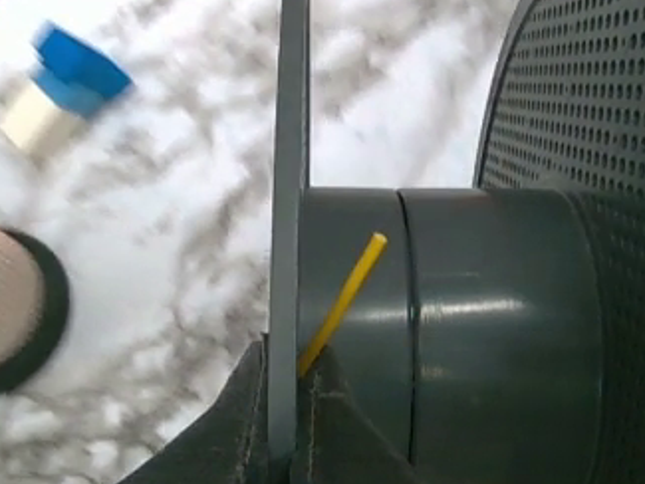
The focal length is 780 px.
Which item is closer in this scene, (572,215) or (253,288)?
(572,215)

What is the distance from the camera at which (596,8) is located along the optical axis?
0.553 feet

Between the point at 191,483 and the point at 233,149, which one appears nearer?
the point at 191,483

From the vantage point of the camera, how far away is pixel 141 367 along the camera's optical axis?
1.595 feet

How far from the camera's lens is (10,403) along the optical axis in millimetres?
486

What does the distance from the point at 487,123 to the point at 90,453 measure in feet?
1.122

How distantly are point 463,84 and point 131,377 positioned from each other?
0.289 metres

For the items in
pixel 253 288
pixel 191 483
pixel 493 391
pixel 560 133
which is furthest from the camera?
pixel 253 288

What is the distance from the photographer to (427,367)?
154 mm

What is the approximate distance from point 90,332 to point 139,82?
176mm

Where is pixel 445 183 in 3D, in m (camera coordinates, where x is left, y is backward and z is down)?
(-0.080, -0.505, -0.038)

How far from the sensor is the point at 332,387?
116mm

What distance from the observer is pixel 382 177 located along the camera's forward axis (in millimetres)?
509

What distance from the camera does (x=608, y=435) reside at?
154mm

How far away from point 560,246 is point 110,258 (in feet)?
1.286

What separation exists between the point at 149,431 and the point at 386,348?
1.167ft

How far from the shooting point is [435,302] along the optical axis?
0.156m

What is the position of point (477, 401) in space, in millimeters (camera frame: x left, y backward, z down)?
(-31, -156, 32)

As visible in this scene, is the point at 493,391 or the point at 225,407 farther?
the point at 493,391

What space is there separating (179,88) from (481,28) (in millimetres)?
211

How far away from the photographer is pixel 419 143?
1.685 ft

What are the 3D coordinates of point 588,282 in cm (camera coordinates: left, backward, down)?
(-5.5, -16.0, 0.8)

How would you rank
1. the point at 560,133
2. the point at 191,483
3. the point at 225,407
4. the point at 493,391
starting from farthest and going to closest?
1. the point at 560,133
2. the point at 493,391
3. the point at 225,407
4. the point at 191,483
